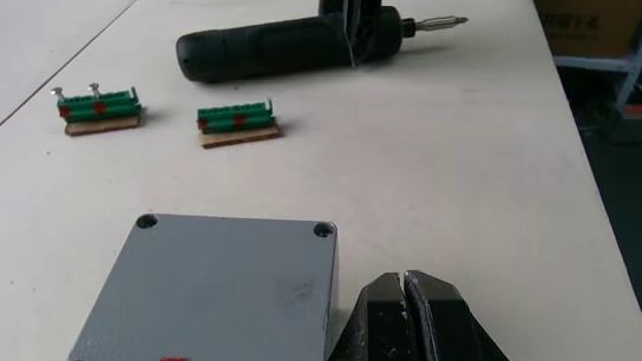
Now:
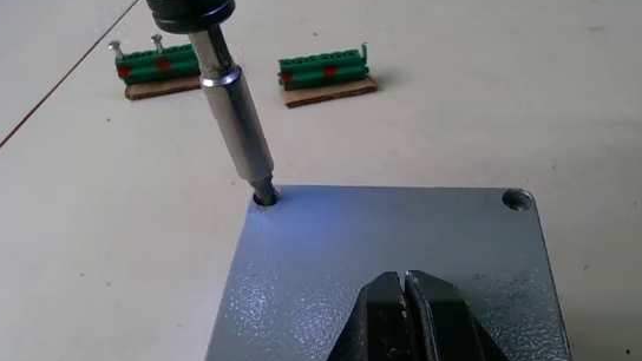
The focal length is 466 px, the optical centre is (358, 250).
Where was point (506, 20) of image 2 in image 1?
[398, 82]
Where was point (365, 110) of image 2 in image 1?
[267, 153]
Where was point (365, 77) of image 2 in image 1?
[272, 125]
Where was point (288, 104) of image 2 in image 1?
[204, 145]
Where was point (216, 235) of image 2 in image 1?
hidden
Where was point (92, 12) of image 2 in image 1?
[44, 56]
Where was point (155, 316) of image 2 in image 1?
[69, 314]
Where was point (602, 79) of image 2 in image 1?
[464, 135]
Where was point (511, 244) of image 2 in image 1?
[316, 258]
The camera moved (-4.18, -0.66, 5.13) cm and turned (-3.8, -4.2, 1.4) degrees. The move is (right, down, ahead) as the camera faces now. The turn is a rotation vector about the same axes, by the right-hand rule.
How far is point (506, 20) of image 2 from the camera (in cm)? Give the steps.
Same point in image 1: (398, 82)
Lens distortion: small
With the camera's turn undone = (398, 82) rotated by (3.8, 4.2, -1.4) degrees = (430, 43)
Shift in x = 430 - 506 = -76 px
Pixels from centre = 430 - 358 = 72 px
Depth = (focal length * move right - pixels from centre * move ahead) / shift = (466 * (-4.18) - 72 * 5.13) / (-76) = (-1947.88 - 369.36) / (-76) = -2317.24 / (-76) = 30.5 cm
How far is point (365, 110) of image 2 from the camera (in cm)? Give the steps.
Same point in image 1: (267, 153)
Lens distortion: small
With the camera's turn undone = (267, 153) rotated by (3.8, 4.2, -1.4) degrees = (298, 123)
Shift in x = 298 - 365 = -67 px
Pixels from centre = 298 - 358 = -60 px
Depth = (focal length * move right - pixels from centre * move ahead) / shift = (466 * (-4.18) - (-60) * 5.13) / (-67) = (-1947.88 - (-307.8)) / (-67) = -1640.08 / (-67) = 24.5 cm
